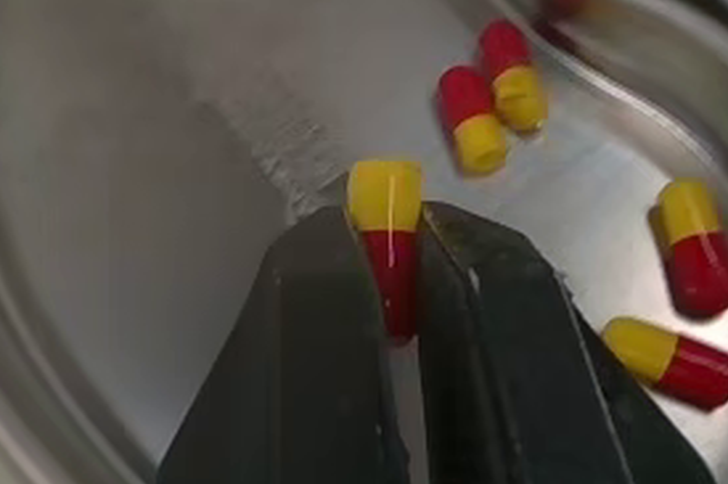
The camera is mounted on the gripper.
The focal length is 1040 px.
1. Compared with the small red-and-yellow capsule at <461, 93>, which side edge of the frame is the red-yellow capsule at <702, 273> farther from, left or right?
Left.
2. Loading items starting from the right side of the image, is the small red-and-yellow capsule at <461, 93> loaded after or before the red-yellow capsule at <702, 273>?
After.
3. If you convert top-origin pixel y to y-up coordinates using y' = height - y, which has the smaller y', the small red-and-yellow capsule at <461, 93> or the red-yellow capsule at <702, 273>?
The red-yellow capsule.
